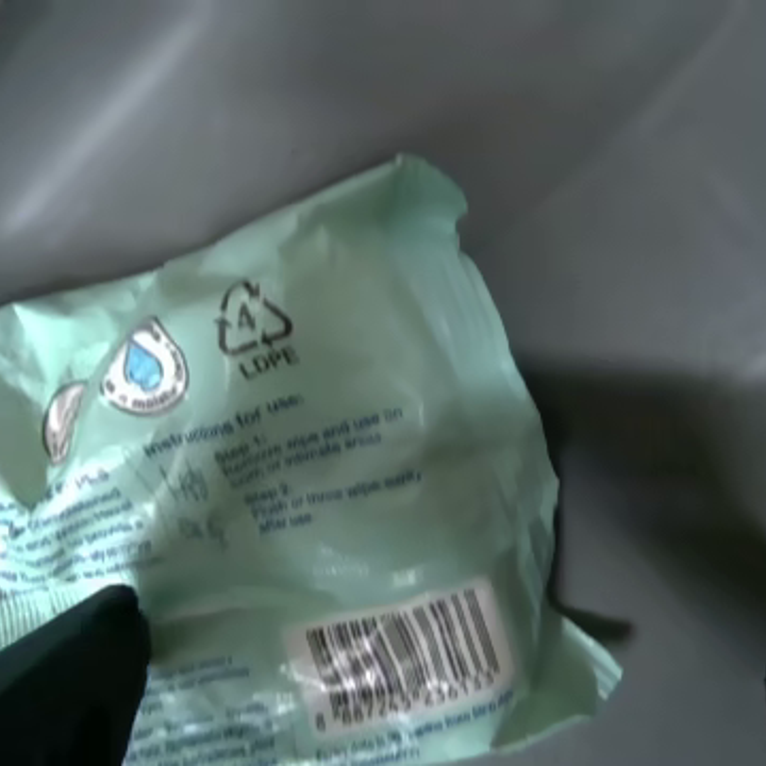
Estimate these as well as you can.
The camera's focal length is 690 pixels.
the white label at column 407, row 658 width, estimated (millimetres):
14
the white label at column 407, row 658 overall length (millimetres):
27
